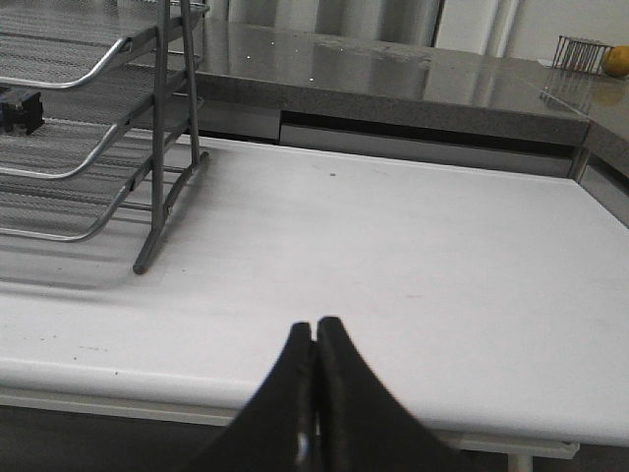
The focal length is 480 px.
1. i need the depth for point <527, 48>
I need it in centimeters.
142.5 cm.
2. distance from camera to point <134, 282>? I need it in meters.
0.416 m.
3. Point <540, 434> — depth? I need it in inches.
13.1 in.
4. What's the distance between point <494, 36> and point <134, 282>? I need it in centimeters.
129.5 cm.
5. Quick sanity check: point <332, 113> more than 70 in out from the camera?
No.
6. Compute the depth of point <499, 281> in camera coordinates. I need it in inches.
18.7 in.
